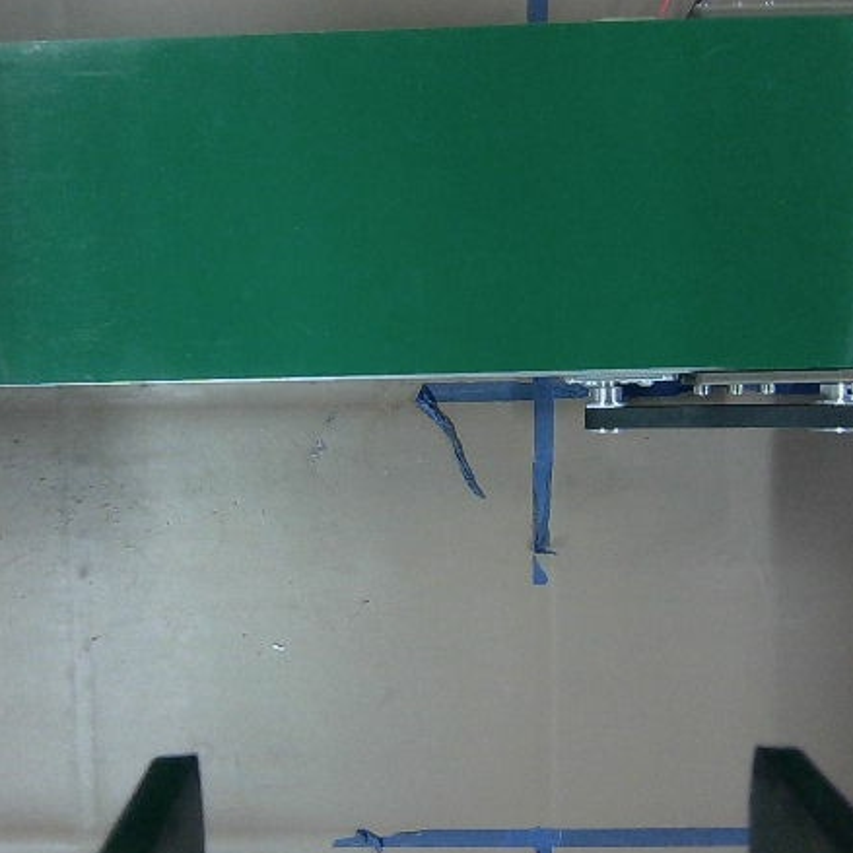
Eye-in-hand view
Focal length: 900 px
How far ahead of your fingertips is the glossy green conveyor belt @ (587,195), counting only the way the gripper faces? A rough figure will do. Don't use digits. Twenty-five centimetres
is the glossy green conveyor belt left of the jaws
Yes or no? No
Looking through the wrist camera, do I go up or down to face the glossy green conveyor belt head-on? Up
